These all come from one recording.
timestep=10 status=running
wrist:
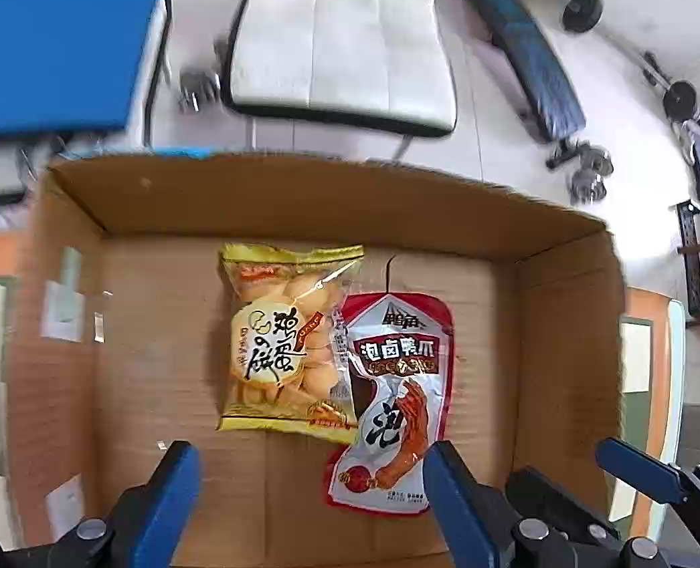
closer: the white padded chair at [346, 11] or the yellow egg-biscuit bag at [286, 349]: the yellow egg-biscuit bag
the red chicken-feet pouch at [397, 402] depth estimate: 26.1cm
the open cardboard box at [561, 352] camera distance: 25.7cm
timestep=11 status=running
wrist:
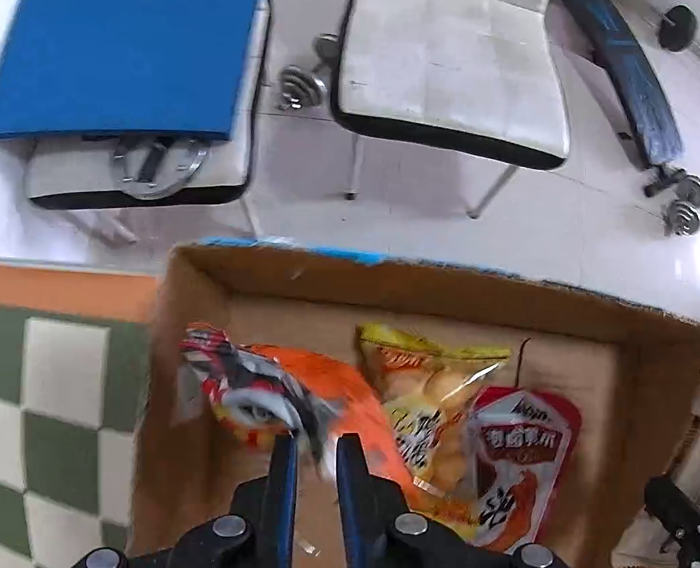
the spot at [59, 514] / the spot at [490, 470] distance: 32.4cm
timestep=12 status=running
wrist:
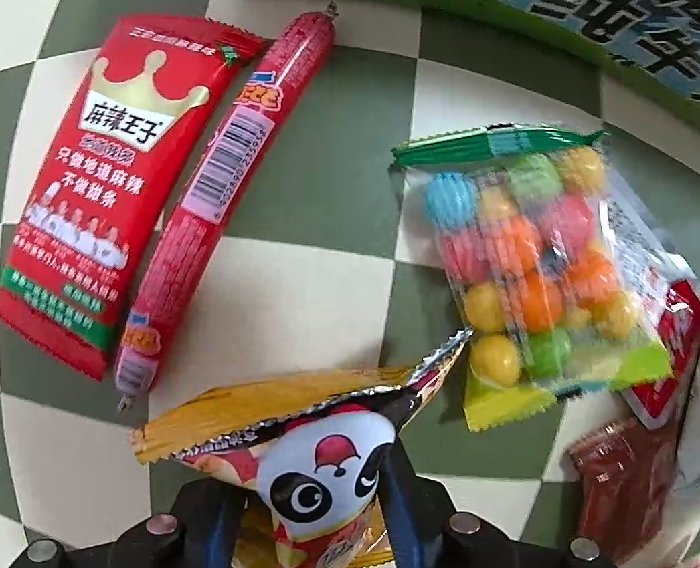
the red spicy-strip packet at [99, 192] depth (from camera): 12.1cm
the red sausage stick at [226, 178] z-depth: 11.8cm
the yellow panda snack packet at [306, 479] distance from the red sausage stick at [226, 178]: 8.8cm
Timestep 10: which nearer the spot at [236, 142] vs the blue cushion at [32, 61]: the blue cushion at [32, 61]
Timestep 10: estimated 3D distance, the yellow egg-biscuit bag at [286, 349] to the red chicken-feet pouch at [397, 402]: 8.7cm
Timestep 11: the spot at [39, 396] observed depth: 23.4cm
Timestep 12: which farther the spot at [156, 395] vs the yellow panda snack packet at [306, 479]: the spot at [156, 395]
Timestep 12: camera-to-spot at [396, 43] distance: 13.4cm
